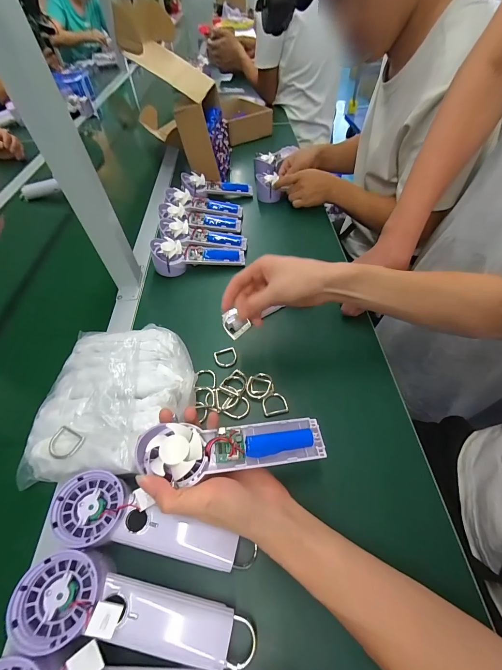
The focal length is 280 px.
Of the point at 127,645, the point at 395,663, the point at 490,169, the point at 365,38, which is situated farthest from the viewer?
the point at 365,38

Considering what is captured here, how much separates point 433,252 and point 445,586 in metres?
0.513

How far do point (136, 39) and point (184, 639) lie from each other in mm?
914

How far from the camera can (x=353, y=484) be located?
34.2 centimetres

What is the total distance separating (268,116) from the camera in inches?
39.91

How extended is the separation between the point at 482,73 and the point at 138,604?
0.667 metres

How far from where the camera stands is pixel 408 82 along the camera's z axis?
54.5 centimetres

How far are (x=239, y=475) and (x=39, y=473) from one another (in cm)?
22.8

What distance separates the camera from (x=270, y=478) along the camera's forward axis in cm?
26.7

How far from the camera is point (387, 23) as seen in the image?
595mm

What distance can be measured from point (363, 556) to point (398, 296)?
0.279 metres

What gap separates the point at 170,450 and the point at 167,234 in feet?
1.456

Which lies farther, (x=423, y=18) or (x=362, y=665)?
(x=423, y=18)

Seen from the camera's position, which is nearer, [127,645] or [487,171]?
[127,645]

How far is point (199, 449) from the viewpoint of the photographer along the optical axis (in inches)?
10.04

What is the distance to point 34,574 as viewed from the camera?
22.0 cm

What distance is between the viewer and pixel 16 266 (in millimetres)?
808

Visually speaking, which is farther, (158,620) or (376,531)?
(376,531)

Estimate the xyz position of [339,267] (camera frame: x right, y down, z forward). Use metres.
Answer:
(0.107, -0.077, 0.346)

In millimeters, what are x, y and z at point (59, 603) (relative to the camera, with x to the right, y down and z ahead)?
(-155, 220, 215)

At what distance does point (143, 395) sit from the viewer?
0.347 meters

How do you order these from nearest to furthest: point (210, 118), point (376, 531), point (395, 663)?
point (395, 663), point (376, 531), point (210, 118)

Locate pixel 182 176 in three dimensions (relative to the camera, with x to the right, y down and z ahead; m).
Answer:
(-0.166, -0.372, 0.712)
